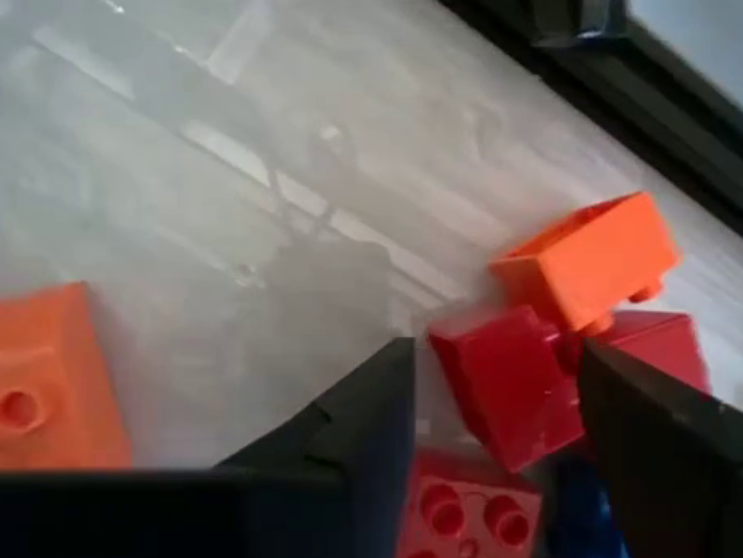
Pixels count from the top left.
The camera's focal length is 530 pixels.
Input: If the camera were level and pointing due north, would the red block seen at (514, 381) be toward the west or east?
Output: east
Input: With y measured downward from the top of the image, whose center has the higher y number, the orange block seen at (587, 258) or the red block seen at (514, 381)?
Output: the red block
